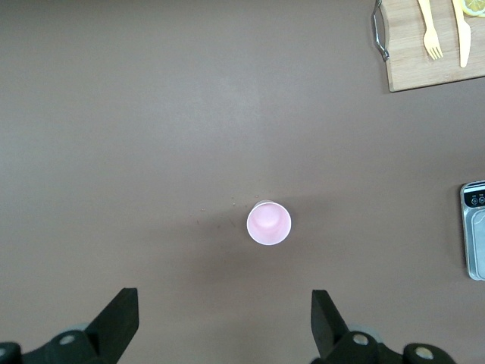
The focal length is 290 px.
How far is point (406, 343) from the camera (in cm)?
62.9
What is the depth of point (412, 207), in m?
0.592
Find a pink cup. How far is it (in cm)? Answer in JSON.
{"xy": [268, 219], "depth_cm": 58.7}
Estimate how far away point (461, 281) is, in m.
0.613
